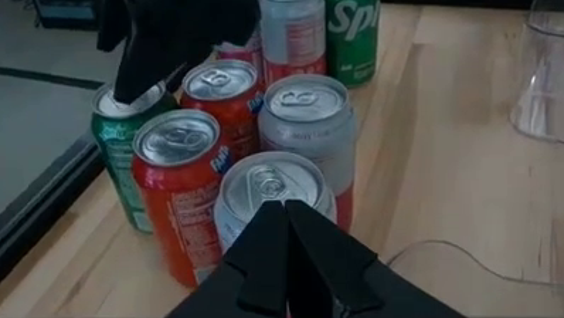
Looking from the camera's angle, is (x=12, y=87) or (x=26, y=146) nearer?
(x=26, y=146)

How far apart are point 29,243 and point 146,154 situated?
0.185 m

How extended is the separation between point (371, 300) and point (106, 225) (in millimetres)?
369

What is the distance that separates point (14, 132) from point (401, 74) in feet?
6.548

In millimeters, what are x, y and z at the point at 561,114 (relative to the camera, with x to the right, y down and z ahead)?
(267, -43, 465)

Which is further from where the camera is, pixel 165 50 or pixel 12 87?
pixel 12 87

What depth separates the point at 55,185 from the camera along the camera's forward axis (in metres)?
0.408

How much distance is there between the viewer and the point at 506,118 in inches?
18.39

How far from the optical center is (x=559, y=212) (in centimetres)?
37.6

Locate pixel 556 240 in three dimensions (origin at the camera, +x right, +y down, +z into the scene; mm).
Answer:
(199, 59, 357)

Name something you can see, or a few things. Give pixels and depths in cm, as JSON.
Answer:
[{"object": "green can", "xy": [119, 154], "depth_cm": 31.2}]

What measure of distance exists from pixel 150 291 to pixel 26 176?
1694 millimetres

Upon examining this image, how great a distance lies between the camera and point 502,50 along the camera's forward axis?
561 millimetres

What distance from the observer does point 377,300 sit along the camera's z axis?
0.208 ft

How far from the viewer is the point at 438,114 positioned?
1.569 feet

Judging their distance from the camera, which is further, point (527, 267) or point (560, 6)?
point (560, 6)

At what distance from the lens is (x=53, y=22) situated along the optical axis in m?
2.928

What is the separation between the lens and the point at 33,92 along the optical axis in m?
2.247
